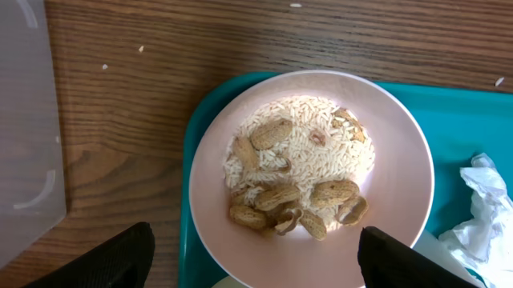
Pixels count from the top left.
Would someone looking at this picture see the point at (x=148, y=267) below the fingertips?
Yes.
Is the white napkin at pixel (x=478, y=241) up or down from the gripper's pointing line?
Move the gripper down.
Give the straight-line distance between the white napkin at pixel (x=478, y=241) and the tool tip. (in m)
0.146 meters, roughly.
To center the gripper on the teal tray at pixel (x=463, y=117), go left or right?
The answer is right.
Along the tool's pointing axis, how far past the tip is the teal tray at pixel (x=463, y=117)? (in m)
I'd say 0.085 meters.
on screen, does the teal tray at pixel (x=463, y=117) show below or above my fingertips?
The teal tray at pixel (x=463, y=117) appears above the fingertips in the camera image.
